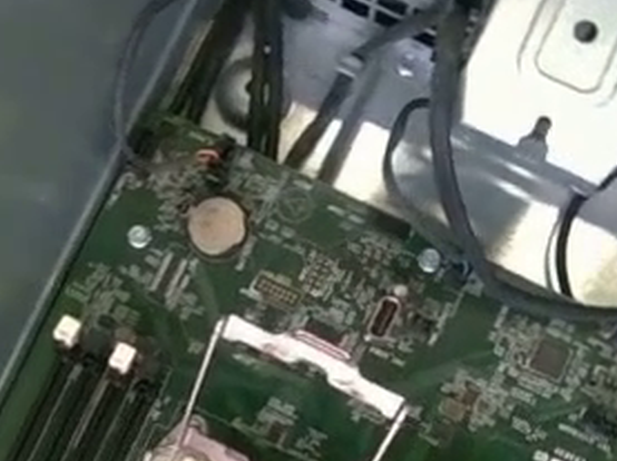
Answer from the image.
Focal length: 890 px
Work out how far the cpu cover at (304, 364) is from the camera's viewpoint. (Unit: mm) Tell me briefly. About 299 mm from the camera.
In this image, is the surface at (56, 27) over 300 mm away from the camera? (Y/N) N
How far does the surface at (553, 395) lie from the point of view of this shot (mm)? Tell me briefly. That's 298 mm.
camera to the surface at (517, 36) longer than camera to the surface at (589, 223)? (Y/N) N
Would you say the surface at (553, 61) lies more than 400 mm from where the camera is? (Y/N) N
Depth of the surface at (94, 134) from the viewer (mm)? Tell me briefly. Maybe 283 mm.
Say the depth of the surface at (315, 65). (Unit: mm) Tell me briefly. 340 mm.
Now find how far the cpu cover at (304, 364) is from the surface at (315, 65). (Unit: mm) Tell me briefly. Roughly 114 mm in a straight line.
